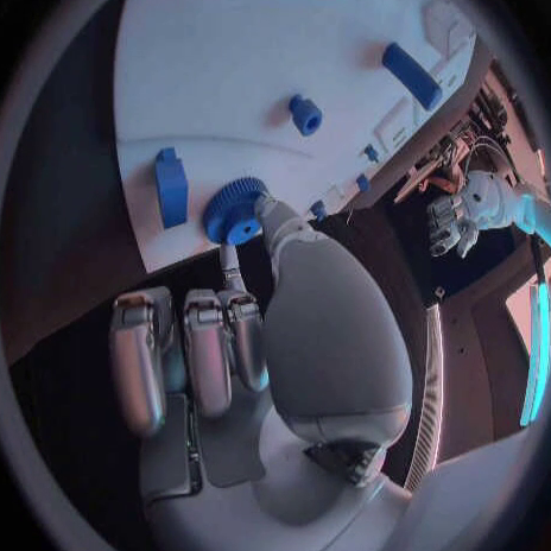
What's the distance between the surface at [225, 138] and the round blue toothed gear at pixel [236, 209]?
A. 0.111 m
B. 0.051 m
B.

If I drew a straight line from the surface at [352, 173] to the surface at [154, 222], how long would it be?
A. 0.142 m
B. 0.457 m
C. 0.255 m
C.

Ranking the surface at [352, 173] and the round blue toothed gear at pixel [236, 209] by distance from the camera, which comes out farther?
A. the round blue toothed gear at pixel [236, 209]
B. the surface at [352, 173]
B.

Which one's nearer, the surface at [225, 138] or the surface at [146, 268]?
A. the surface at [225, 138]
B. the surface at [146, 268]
A.

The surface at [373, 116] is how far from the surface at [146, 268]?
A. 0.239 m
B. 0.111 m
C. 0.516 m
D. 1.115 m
A.

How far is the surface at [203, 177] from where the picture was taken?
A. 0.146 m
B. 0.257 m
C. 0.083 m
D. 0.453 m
C.

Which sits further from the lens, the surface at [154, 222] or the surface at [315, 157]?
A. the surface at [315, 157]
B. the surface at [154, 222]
A.

